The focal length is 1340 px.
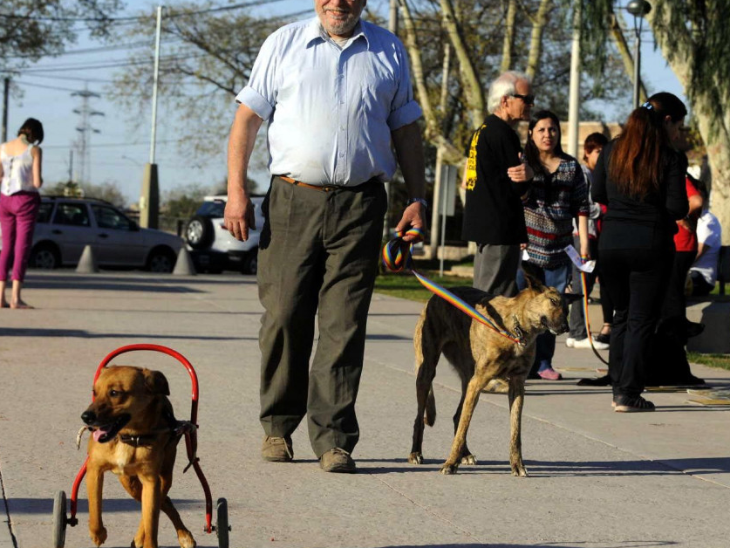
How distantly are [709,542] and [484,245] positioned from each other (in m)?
4.26

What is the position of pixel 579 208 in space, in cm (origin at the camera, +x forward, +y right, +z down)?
(996, 158, -49)

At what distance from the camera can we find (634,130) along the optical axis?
860 cm

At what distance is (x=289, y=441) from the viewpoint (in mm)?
6492

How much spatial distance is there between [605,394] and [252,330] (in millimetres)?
5093

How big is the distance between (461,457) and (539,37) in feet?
92.9

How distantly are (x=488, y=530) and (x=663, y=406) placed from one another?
4.16 m

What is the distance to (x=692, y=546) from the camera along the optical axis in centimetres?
505

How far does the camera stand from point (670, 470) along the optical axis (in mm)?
6637

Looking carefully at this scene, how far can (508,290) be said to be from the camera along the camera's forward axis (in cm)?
904

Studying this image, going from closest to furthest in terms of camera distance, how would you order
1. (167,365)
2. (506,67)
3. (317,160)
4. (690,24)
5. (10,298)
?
(317,160)
(167,365)
(10,298)
(690,24)
(506,67)

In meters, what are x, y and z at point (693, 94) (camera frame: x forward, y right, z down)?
(22.40, 5.45, -2.97)

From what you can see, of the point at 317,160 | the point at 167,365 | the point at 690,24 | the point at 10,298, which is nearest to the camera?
the point at 317,160

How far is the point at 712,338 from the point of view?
39.8 ft

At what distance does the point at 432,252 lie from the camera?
152 ft

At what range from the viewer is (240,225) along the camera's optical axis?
6.15 metres

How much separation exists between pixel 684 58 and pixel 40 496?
19.2 metres

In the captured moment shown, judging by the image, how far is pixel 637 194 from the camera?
28.2 ft

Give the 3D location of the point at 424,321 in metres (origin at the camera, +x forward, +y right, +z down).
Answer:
(6.78, 0.30, 0.24)

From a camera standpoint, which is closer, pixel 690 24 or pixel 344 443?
pixel 344 443

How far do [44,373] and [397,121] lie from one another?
161 inches

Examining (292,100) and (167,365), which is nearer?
(292,100)

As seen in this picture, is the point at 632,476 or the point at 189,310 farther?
the point at 189,310
